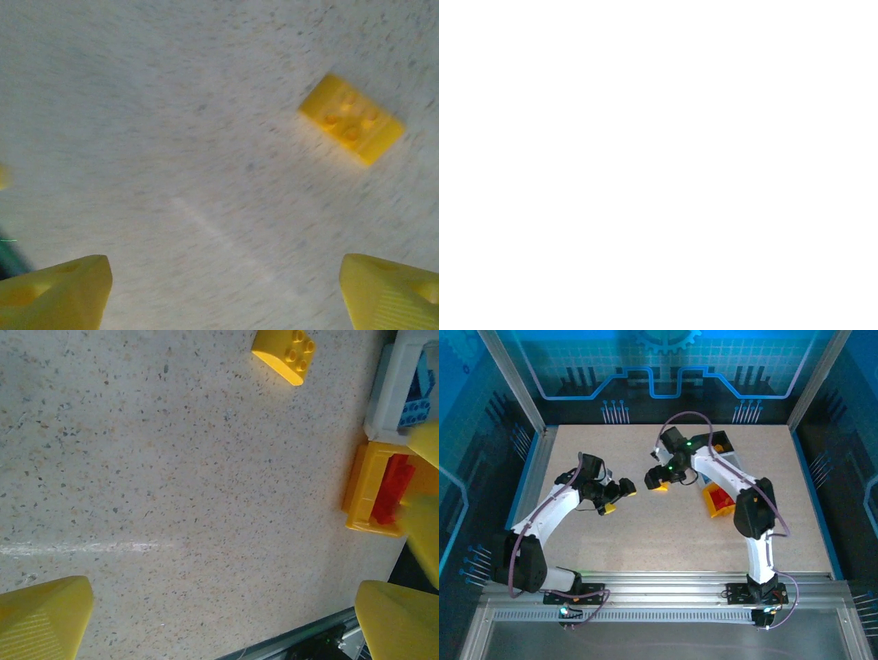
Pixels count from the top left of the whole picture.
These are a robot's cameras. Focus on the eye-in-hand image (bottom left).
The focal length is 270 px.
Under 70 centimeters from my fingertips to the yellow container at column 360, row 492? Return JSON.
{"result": true}
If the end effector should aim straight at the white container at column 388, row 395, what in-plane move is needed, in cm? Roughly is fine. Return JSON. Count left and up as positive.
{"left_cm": -19, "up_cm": 4}
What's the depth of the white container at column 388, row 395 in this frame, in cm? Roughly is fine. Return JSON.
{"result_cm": 30}
